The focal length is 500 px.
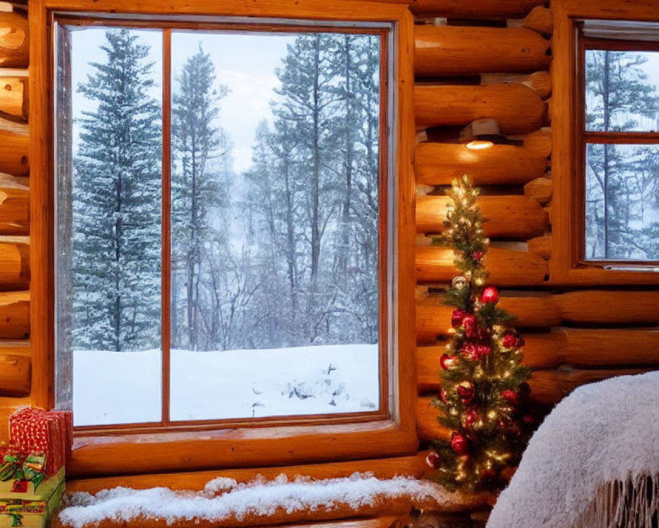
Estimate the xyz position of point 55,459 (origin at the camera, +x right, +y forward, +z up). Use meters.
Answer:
(-1.54, 2.81, -1.10)

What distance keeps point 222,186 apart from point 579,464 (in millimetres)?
2500

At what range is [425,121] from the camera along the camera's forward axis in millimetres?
3289

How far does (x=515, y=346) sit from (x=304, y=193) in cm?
164

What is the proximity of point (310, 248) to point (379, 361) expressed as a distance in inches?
35.6

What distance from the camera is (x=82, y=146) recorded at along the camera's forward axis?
3158mm

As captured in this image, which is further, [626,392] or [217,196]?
[217,196]

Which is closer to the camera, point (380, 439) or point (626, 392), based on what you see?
point (626, 392)

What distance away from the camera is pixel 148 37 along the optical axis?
3.20 meters

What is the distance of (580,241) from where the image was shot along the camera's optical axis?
3541 millimetres

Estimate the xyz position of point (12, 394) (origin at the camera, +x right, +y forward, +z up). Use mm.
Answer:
(-1907, 3004, -782)

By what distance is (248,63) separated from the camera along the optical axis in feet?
10.8

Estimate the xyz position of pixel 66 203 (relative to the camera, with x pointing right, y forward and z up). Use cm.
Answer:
(-165, 313, 38)

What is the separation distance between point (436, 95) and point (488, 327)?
5.03 feet

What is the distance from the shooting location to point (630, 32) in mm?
3508

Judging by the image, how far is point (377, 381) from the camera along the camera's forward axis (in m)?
3.43

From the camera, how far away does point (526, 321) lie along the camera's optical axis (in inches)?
131

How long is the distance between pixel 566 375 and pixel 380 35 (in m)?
2.59

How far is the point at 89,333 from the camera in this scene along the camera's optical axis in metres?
3.19

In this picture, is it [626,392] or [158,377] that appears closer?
[626,392]

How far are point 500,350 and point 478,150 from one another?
1308mm
